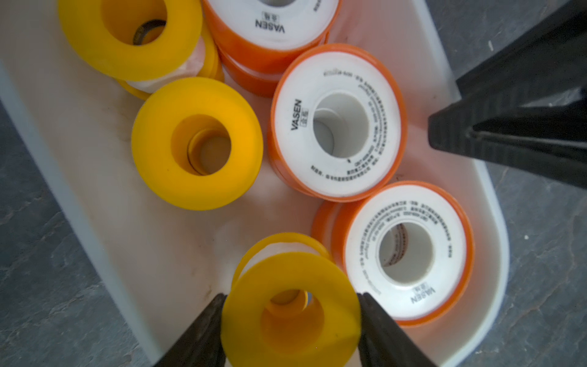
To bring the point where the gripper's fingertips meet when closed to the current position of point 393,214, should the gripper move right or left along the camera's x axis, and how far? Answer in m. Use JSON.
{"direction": "right", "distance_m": 0.054}

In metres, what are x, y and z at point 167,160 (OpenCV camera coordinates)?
(-0.057, -0.011, 0.094)

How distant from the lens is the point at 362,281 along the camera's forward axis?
0.352 feet

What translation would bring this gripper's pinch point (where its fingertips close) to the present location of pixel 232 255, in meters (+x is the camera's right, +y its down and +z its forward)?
(-0.040, -0.006, 0.044)

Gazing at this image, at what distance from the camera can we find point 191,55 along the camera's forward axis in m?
0.095

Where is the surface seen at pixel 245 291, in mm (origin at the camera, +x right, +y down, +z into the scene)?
(-18, 39, 81)

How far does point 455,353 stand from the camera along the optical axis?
9.8 cm

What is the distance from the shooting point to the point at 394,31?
10.4 centimetres

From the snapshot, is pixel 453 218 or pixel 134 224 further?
pixel 453 218

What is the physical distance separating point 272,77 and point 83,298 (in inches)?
6.85

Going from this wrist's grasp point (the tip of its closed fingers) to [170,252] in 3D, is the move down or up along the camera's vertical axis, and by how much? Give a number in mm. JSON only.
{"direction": "up", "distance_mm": 19}

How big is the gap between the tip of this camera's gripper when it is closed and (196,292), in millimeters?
52

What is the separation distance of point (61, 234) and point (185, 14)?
0.142 meters

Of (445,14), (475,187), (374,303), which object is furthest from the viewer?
(445,14)

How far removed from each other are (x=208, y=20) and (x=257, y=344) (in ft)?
0.457

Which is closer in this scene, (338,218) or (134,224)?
(134,224)

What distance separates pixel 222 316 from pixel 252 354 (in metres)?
0.019

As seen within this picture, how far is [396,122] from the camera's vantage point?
10.9 cm

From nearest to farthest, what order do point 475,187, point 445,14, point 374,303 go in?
1. point 374,303
2. point 475,187
3. point 445,14

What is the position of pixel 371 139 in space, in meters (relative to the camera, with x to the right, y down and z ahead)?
(0.041, -0.023, 0.106)

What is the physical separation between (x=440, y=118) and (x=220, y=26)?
106mm

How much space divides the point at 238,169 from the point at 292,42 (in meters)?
0.063

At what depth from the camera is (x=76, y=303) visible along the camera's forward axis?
12.8 centimetres

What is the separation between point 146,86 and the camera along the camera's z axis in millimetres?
95

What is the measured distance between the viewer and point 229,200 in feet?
0.326

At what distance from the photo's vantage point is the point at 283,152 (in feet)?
0.312

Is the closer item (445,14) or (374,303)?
(374,303)
